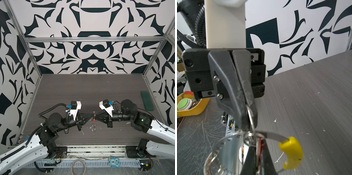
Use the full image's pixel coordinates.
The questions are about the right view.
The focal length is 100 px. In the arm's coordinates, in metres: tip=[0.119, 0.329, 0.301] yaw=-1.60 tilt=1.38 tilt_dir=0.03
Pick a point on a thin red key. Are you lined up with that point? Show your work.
Thin red key: pixel (260, 143)
Going straight down, the gripper lands at: (256, 144)
Gap right in the image ≈ 0.006 m
Gap up in the image ≈ -0.005 m
Image right, in the arm's axes = (cos(yaw), sin(yaw)) = (cos(-1.60), sin(-1.60)) = (-0.029, -1.000)
Image up, in the arm's axes = (-sin(yaw), cos(yaw)) = (1.000, -0.029)
Move = gap right * image right + gap up * image up = 0.006 * (-0.029, -1.000) + (-0.005) * (1.000, -0.029) = (-0.005, -0.006) m
Target = tip + move = (0.119, 0.329) + (-0.005, -0.006) = (0.114, 0.323) m
Distance to move = sqrt((-0.005)^2 + (-0.006)^2) = 0.008 m
Lined up (within 0.02 m)? 0.008 < 0.02, so yes
